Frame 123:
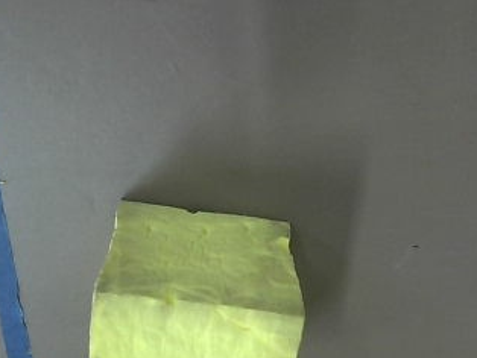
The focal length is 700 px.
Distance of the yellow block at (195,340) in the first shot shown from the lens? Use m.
0.201 m

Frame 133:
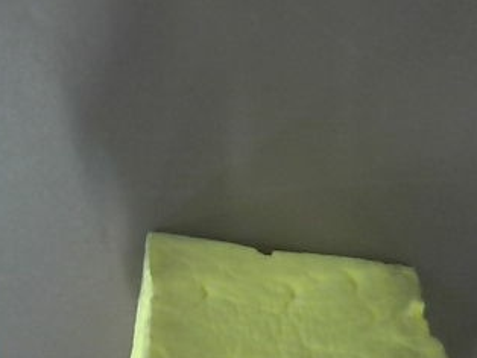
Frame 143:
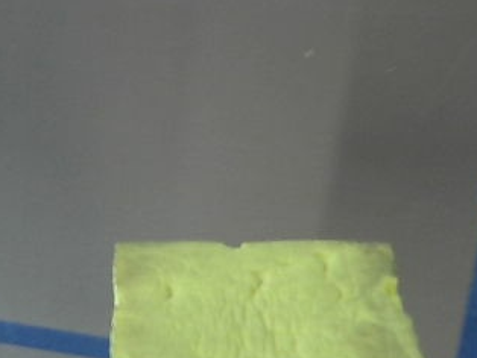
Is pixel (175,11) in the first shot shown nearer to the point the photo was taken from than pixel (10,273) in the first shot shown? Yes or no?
yes

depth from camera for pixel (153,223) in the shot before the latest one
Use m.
0.154 m

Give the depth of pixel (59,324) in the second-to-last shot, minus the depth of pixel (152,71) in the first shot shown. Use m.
-0.051 m

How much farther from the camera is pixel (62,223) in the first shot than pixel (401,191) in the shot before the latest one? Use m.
0.091 m

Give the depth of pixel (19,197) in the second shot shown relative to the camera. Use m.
0.149 m

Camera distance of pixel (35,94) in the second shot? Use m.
0.136 m

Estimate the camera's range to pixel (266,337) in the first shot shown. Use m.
0.201 m

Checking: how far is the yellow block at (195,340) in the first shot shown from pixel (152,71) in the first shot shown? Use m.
0.084 m

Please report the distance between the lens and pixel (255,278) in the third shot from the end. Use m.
0.213 m

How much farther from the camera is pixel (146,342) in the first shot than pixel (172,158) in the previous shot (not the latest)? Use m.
0.055 m

